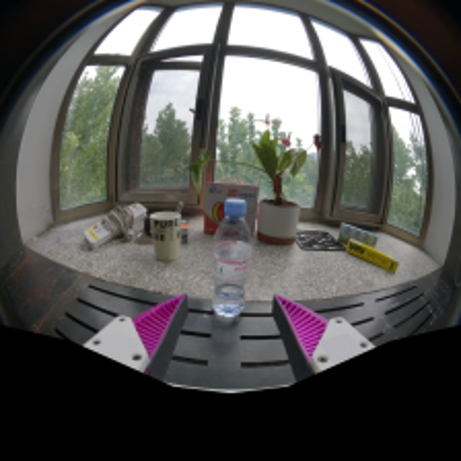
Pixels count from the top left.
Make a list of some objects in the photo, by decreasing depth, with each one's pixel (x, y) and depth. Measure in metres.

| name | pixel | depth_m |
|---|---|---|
| black metal trivet | [307, 239] | 0.746 |
| battery pack | [346, 231] | 0.710 |
| red and white box | [215, 194] | 0.696 |
| potted plant | [276, 225] | 0.654 |
| yellow box | [355, 247] | 0.598 |
| white power strip | [99, 233] | 0.523 |
| white mug | [165, 227] | 0.463 |
| clear plastic water bottle | [233, 250] | 0.265 |

